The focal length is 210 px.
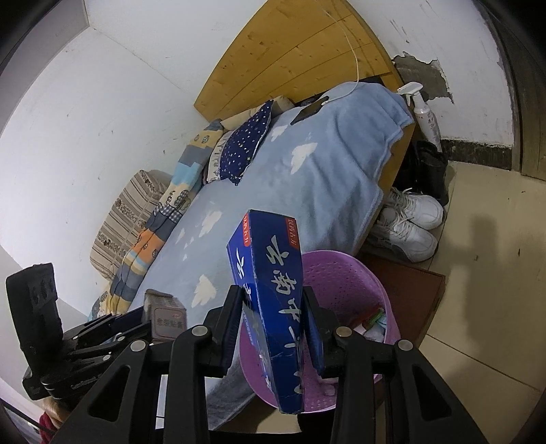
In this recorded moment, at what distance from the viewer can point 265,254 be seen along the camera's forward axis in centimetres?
10.3

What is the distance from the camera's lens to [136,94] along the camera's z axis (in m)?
1.032

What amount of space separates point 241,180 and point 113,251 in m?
1.070

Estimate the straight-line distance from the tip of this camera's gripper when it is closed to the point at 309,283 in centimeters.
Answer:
20.6

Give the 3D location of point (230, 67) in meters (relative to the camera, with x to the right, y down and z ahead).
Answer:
(-0.175, -0.757, 0.709)

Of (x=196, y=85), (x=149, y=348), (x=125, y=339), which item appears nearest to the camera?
(x=149, y=348)

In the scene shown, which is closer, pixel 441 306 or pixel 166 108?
pixel 441 306

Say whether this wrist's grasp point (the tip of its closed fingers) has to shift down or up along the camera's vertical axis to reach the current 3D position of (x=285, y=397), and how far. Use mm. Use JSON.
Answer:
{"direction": "down", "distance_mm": 41}

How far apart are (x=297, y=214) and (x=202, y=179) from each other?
0.885 meters

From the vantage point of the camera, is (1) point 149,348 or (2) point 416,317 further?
(2) point 416,317

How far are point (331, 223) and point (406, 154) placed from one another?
1.120ft

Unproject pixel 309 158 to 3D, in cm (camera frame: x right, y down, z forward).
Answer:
(8.2, -15.7, 40.5)

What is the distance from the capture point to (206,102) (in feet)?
3.675

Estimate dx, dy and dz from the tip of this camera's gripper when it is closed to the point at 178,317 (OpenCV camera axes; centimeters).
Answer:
(-7.5, 3.0, 2.1)

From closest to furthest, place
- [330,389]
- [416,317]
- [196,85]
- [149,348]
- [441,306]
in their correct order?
[149,348] → [330,389] → [416,317] → [441,306] → [196,85]

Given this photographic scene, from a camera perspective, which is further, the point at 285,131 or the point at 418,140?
the point at 285,131

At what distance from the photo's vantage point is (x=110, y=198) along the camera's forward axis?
114.8 cm

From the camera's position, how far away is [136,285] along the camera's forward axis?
3.353 ft

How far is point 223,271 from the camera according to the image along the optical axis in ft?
1.410

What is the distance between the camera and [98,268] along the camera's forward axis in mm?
1065

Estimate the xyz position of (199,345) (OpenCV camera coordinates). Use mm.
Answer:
(-27, 41, 68)

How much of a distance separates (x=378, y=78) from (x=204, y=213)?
0.762 metres

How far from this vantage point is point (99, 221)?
44.53 inches

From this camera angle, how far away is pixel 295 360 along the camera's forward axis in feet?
0.282

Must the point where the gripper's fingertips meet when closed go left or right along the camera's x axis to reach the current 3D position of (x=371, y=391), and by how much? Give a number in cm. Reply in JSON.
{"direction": "right", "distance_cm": 2.9}

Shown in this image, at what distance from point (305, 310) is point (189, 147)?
119.1 centimetres

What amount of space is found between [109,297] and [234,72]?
55.94 inches
